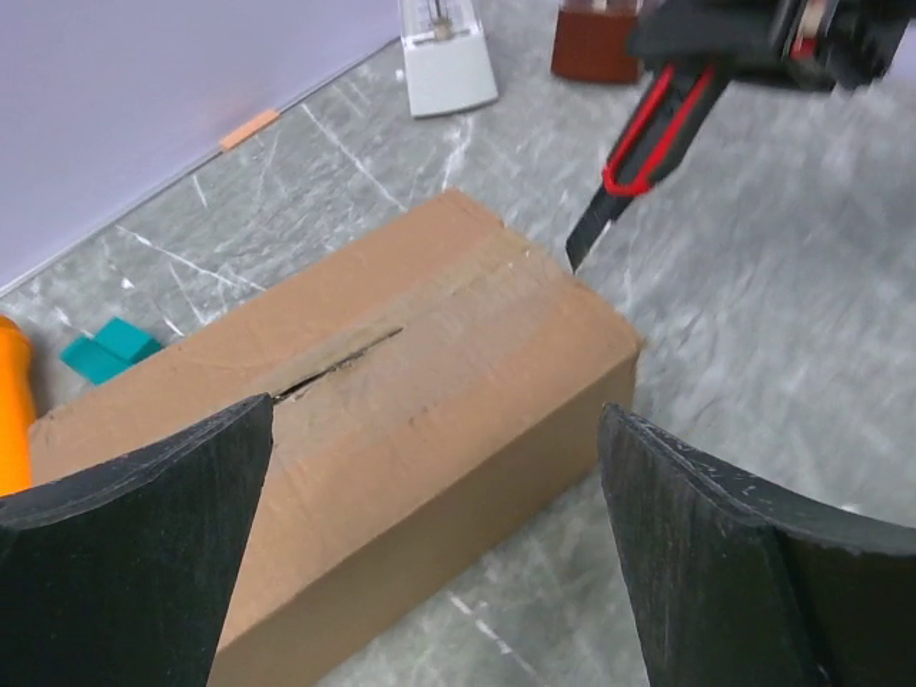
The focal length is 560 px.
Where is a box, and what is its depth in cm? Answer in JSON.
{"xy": [440, 368], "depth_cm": 26.7}
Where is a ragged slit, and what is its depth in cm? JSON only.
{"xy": [294, 392], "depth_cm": 26.9}
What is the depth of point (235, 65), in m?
0.604
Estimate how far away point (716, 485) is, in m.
0.089
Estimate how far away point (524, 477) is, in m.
0.277
